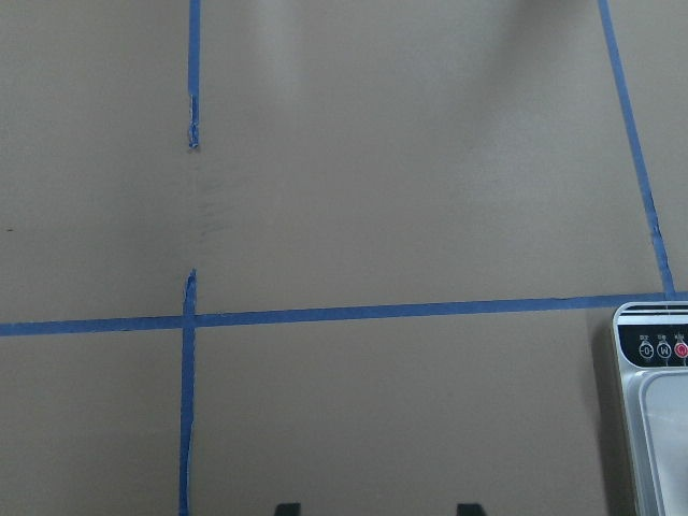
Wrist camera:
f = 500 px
### What's the depth to point <270, 171>?
I'd estimate 42.9 cm.

### Can you tell how far point <352, 149> is from the camera?
It's roughly 43.9 cm from the lens.

### Camera distance of point <489, 182>?
The depth is 43.9 cm.

### What's the camera's distance to point <348, 229>?
Its depth is about 42.1 cm.

### What distance separates point <185, 186> from the camera?
Around 42.1 cm.

